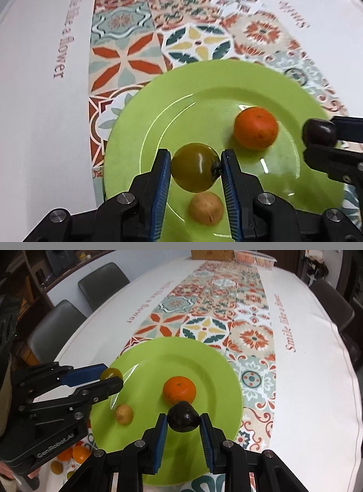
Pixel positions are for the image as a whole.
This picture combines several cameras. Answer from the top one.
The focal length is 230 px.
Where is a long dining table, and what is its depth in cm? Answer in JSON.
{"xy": [11, 104], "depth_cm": 24.2}
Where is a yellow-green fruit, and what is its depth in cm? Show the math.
Pixel: (194, 168)
Edges: (175, 152), (215, 182)
Size in pixels = sqrt((215 - 175)^2 + (182 - 152)^2) = 50 px
Physical size: about 2.6 cm
Distance = focal length * physical size / size in pixels = 230 * 2.6 / 50 = 12.0 cm
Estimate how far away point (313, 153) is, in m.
0.128
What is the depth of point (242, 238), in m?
0.063
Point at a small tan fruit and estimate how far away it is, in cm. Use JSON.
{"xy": [205, 208], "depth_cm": 15.3}
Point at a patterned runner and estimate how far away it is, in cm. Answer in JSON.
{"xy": [160, 1], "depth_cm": 36.7}
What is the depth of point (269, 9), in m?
0.355
